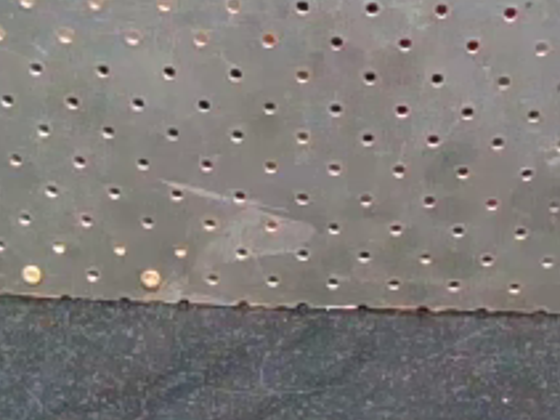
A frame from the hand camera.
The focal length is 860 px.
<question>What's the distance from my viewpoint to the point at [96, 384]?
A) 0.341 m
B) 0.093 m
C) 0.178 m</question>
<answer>A</answer>
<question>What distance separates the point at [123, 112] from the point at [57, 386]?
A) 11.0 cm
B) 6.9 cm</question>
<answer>A</answer>
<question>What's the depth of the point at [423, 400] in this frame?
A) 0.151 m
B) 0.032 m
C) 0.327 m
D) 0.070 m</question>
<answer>C</answer>
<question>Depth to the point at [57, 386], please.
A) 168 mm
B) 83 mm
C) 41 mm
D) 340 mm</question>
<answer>D</answer>
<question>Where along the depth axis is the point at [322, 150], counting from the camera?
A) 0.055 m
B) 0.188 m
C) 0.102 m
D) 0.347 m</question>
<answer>D</answer>
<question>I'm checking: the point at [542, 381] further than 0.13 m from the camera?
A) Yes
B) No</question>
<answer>A</answer>
